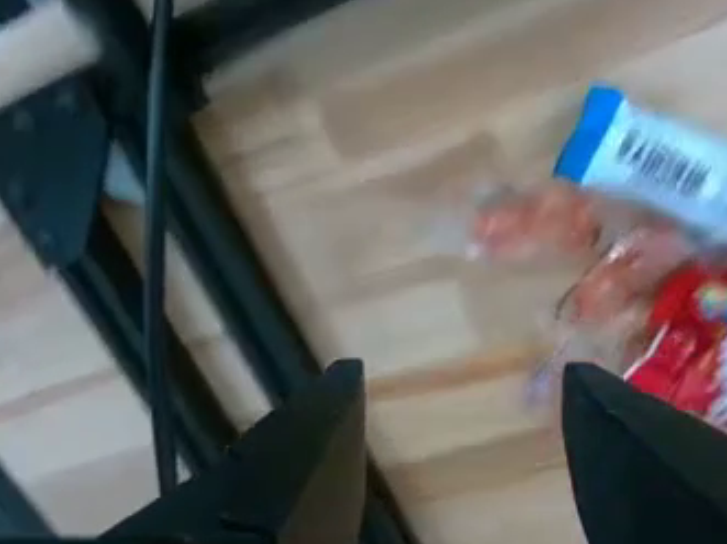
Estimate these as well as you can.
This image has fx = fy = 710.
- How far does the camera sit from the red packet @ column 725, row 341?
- ~23.3 centimeters
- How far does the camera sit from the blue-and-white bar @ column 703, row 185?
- ~22.4 centimeters
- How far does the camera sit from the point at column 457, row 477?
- ~31.6 centimeters
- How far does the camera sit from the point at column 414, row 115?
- ~25.0 centimeters
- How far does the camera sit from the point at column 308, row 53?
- ~24.8 centimeters
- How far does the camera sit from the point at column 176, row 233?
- ~26.7 centimeters
